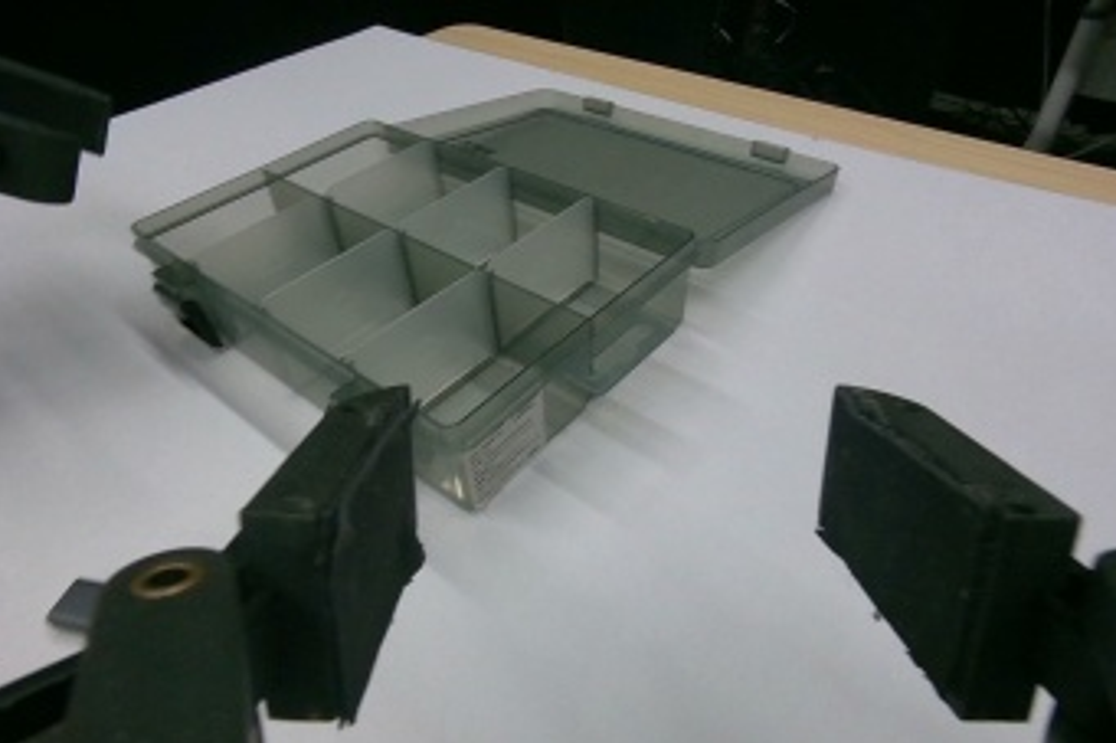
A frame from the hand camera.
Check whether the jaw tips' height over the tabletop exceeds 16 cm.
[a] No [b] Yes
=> [a] No
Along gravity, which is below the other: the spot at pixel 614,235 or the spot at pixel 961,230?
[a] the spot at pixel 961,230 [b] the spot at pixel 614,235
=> [a] the spot at pixel 961,230
